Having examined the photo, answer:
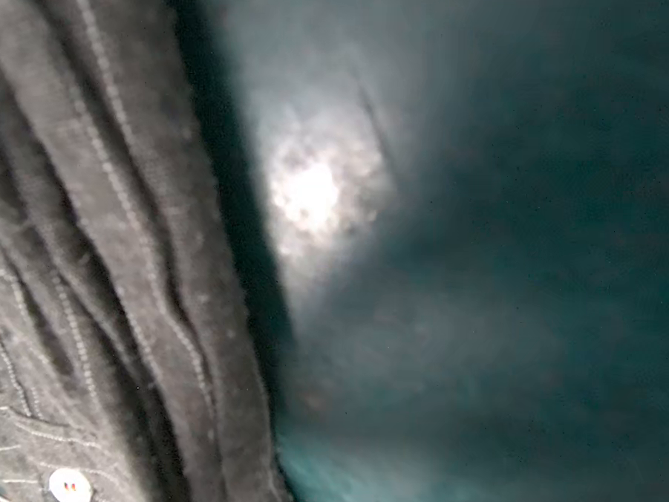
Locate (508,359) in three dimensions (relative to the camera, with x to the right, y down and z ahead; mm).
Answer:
(19, 12, 61)

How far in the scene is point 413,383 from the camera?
0.228ft

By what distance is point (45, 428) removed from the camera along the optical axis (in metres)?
0.109

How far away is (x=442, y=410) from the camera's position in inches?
2.74

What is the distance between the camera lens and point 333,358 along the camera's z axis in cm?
7.3

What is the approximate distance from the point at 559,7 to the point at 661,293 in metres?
0.026

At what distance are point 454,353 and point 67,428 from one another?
0.089 meters

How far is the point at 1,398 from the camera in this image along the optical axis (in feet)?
0.373

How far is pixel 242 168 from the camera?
6.0 cm

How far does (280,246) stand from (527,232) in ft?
0.092

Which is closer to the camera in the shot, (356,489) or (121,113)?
(121,113)

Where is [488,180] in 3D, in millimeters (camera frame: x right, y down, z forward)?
(14, -6, 52)

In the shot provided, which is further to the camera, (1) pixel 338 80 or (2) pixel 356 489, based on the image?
(2) pixel 356 489

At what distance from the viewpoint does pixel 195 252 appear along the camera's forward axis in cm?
6.6

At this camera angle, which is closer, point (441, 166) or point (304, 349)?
point (441, 166)

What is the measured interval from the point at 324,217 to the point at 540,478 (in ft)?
0.141

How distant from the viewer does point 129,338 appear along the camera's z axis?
0.077 metres

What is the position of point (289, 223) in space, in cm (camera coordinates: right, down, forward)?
(-0.6, -0.3, 6.3)

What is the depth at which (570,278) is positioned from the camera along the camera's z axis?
0.054 m
